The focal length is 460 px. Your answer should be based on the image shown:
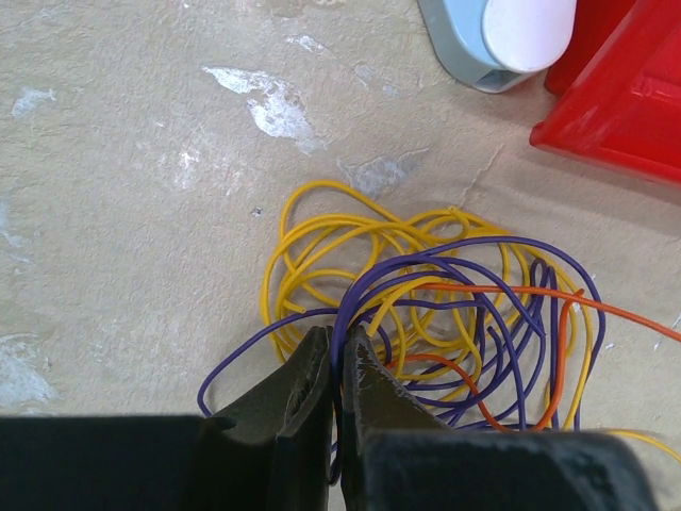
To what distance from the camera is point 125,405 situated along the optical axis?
157 millimetres

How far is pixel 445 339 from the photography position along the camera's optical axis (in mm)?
161

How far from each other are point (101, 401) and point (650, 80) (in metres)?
0.19

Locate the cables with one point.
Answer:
[438, 309]

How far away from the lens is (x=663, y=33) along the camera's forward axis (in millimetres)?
95

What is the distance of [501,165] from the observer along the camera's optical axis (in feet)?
0.51

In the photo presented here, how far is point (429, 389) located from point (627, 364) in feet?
0.26

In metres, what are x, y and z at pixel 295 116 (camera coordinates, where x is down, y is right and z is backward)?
(-0.044, -0.014, -0.148)

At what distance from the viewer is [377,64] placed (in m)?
0.15

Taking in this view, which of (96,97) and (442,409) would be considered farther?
(442,409)

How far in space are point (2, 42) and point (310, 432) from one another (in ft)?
0.48

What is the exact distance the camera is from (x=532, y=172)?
0.16m

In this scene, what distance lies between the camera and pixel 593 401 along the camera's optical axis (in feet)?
0.56

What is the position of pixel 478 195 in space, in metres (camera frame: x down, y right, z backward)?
(-0.021, 0.048, -0.156)

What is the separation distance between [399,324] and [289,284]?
0.04 m

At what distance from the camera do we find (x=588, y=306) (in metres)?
0.16
